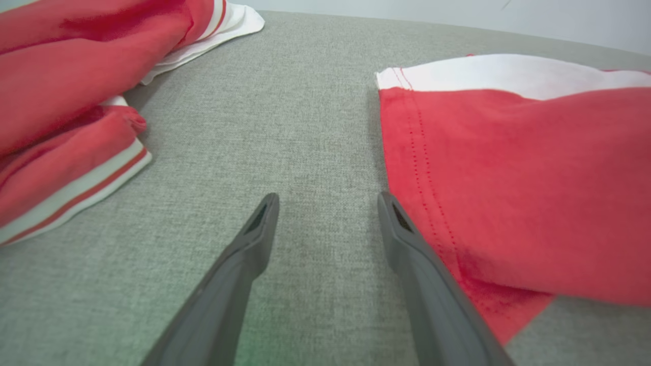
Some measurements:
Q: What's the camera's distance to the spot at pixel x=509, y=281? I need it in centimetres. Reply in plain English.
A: 8.9 centimeters.
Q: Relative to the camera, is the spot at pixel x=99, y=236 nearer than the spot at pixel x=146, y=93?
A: yes
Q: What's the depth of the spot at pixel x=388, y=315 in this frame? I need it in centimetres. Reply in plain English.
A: 8.8 centimeters, roughly.
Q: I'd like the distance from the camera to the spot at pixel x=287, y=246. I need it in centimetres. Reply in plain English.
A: The depth is 10.0 centimeters.
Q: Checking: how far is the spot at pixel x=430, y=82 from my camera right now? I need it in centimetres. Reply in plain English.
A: That's 14.1 centimeters.
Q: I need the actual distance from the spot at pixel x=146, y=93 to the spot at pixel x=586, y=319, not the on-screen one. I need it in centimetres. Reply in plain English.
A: roughly 25.0 centimeters
